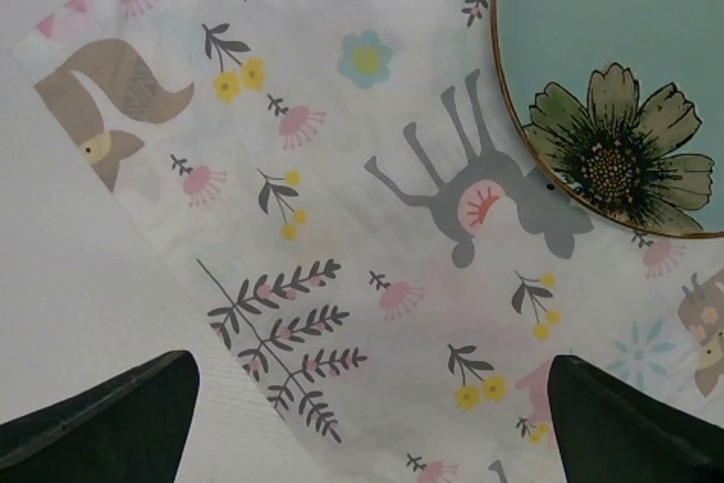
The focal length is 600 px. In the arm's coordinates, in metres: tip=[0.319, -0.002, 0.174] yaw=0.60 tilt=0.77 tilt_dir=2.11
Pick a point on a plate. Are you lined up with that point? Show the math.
Plate: at (706, 44)
Where the gripper would land if lowered vertically: (369, 295)
Offset right in the picture ≈ 0.163 m
Offset up in the picture ≈ 0.123 m
Picture right, in the arm's axes = (cos(yaw), sin(yaw)) = (cos(0.60), sin(0.60)) = (0.825, 0.565)
Picture up, in the arm's axes = (-sin(yaw), cos(yaw)) = (-0.565, 0.825)
Move = offset right · picture right + offset up · picture up = 0.163 · (0.825, 0.565) + 0.123 · (-0.565, 0.825) = (0.065, 0.194) m
Target = tip + move = (0.319, -0.002) + (0.065, 0.194) = (0.384, 0.192) m
Length of the move = √(0.065² + 0.194²) = 0.205 m
Lined up (within 0.02 m)? 0.205 ≥ 0.02, so no
